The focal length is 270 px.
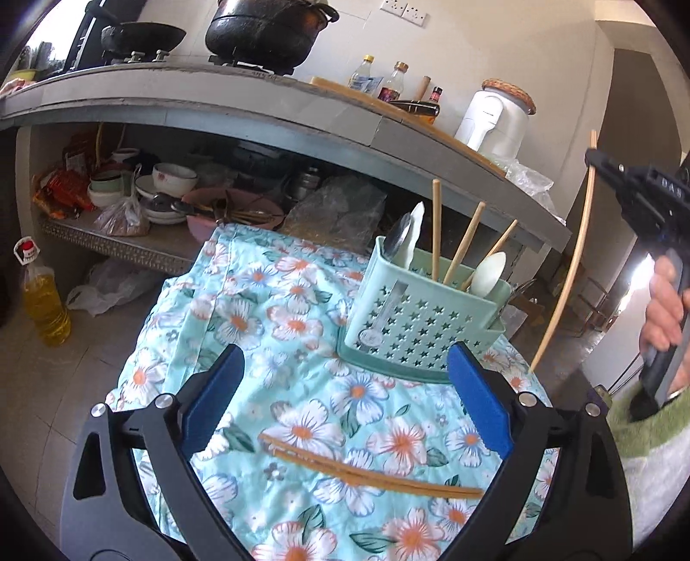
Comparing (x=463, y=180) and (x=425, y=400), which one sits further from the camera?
(x=463, y=180)

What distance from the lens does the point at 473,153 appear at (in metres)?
0.43

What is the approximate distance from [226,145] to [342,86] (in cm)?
54.5

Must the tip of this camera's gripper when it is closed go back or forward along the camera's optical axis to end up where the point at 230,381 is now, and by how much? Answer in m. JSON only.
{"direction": "back", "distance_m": 0.036}

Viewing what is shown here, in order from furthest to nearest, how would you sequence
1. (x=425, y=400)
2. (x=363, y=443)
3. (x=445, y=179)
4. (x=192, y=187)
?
(x=192, y=187) > (x=445, y=179) > (x=425, y=400) > (x=363, y=443)

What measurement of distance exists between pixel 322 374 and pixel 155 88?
0.50m

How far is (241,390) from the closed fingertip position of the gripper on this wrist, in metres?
0.14

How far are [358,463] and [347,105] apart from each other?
1.479 ft

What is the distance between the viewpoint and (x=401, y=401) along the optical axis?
266 millimetres

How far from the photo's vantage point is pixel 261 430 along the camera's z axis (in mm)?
192

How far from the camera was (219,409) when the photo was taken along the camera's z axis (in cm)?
8.1

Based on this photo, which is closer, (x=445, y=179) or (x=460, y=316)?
(x=460, y=316)

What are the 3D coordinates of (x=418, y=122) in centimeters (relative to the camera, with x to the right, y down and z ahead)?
(12.4, -26.0, 38.8)

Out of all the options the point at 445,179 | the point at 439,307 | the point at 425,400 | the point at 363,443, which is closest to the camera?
the point at 363,443

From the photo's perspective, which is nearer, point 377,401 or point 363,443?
point 363,443

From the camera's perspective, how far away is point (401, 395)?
10.76 inches

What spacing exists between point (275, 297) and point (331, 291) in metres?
0.09

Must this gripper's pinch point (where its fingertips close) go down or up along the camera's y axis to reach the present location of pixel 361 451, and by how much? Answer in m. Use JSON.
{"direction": "down", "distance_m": 0.128}

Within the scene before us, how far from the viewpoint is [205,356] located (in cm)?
22.4

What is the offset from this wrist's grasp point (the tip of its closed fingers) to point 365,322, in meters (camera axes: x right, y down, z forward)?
(0.020, 0.015, 0.146)

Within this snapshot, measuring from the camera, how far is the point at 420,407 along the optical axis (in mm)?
267

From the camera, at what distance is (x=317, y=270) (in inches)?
15.50

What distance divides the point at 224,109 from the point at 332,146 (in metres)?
0.19

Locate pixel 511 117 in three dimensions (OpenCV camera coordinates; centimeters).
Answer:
(53.5, -50.9, 62.0)

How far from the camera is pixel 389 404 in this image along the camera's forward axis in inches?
10.20

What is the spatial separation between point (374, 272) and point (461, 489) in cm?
24.9

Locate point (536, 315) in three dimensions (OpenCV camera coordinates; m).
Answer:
(0.882, 0.189, 0.990)
